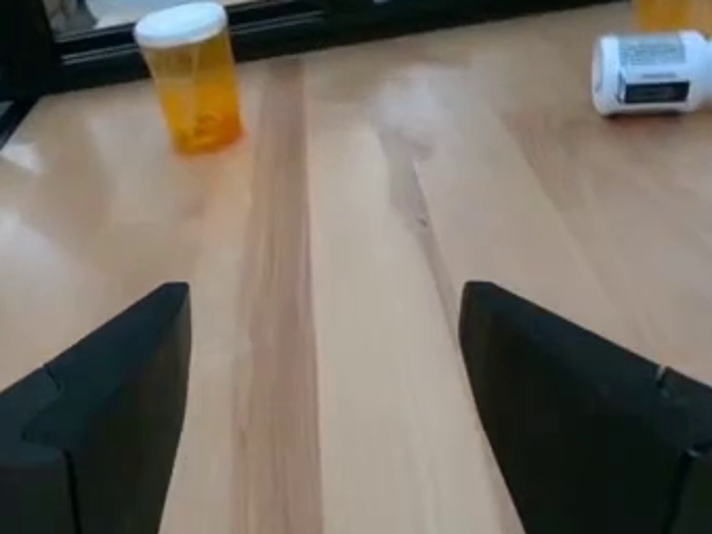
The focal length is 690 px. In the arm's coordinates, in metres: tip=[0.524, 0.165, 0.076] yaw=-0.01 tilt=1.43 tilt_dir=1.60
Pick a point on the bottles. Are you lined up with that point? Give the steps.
Bottles: at (190, 74)
Spot straight below the gripper: below the picture
Gap right in the picture: about -0.054 m
Gap up in the picture: about 0.232 m
Picture right, in the arm's axes = (cos(yaw), sin(yaw)) = (cos(-0.01), sin(-0.01)) = (1.000, -0.010)
Picture up, in the arm's axes = (-sin(yaw), cos(yaw)) = (0.010, 1.000)
Move = gap right * picture right + gap up * picture up = -0.054 * (1.000, -0.010) + 0.232 * (0.010, 1.000) = (-0.052, 0.233) m
Target = tip + move = (0.524, 0.165) + (-0.052, 0.233) = (0.472, 0.398) m
Length of the move = sqrt((-0.052)^2 + 0.233^2) = 0.239 m
Lined up (within 0.02 m)? 0.239 >= 0.02, so no
